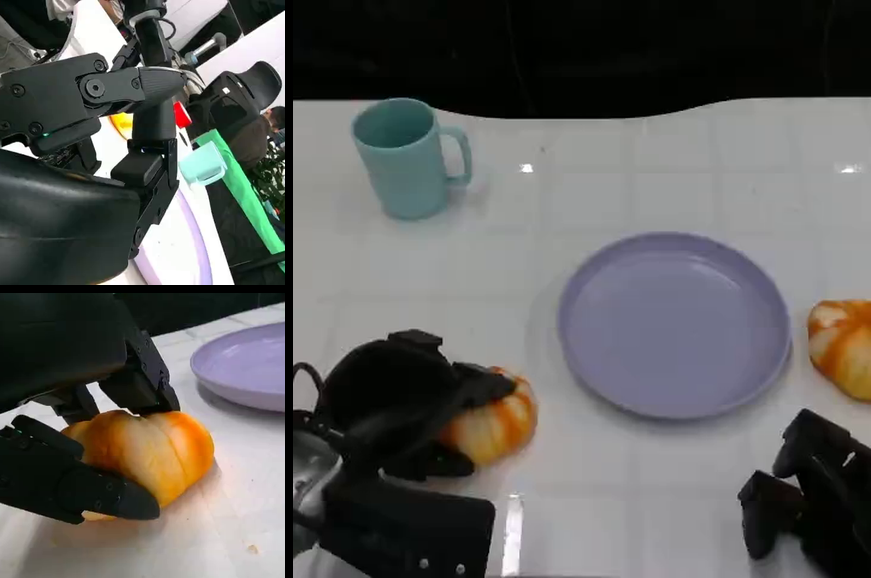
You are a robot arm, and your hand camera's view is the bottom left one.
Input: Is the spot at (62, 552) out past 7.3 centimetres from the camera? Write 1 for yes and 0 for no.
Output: 1
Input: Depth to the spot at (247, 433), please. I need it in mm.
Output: Approximately 184 millimetres
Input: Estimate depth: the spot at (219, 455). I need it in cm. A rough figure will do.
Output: Approximately 17 centimetres
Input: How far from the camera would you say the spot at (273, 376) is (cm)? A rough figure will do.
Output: Approximately 26 centimetres
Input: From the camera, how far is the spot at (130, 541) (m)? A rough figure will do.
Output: Approximately 0.13 metres
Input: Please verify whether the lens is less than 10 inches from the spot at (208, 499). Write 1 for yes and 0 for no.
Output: 1
